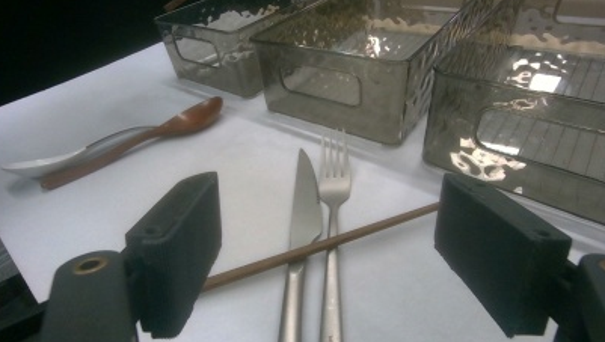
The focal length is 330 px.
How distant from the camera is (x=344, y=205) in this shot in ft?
0.777

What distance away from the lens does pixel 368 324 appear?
0.564 feet

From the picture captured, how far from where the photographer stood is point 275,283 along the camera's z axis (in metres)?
0.196

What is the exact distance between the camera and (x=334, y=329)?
0.168 metres

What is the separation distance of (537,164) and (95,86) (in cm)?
51.5

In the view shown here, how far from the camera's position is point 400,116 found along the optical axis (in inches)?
10.11

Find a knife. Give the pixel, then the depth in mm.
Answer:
[305,208], 235 mm

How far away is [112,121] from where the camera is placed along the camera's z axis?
374 mm

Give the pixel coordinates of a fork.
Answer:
[334,178]

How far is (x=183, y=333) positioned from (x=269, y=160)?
150 millimetres

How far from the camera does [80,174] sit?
0.299 metres

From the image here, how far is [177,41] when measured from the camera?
39.7 cm

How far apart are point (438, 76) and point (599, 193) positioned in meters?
0.112

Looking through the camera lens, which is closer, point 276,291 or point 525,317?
point 525,317

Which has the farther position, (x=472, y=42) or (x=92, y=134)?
(x=92, y=134)

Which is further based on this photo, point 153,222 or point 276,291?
point 276,291

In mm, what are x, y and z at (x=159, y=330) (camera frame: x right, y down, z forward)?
(-31, 34, 69)

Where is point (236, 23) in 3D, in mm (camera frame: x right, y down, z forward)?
(-101, -225, 496)

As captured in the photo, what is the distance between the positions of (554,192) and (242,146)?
23.8 cm
